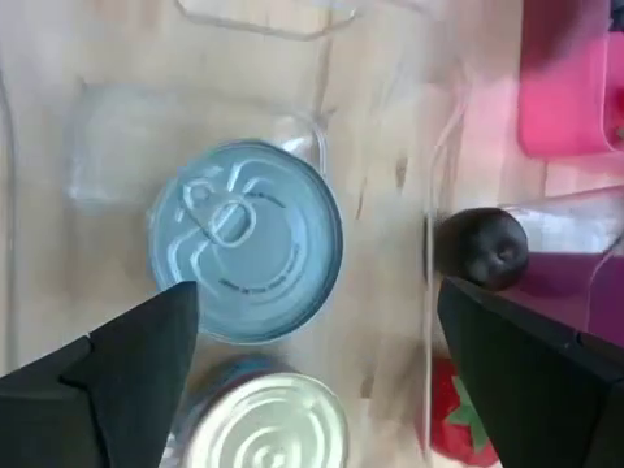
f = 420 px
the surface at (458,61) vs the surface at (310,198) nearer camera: The surface at (310,198).
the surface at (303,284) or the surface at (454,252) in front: The surface at (303,284).
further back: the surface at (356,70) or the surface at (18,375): The surface at (356,70).
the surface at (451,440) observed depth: 250 millimeters.
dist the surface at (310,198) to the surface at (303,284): 38 millimeters.
